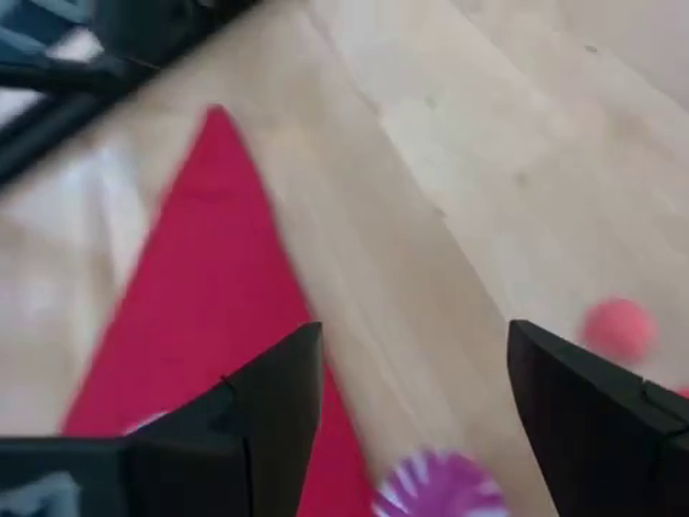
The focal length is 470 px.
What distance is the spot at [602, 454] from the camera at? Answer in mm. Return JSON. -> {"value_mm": 66}
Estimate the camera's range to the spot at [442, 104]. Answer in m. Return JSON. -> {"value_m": 0.309}
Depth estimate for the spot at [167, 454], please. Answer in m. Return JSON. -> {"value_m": 0.042}
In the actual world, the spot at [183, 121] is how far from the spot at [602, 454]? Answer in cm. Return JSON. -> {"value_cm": 42.9}
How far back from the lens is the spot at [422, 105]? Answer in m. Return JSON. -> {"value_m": 0.315}
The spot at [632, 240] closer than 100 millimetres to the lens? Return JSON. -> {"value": false}
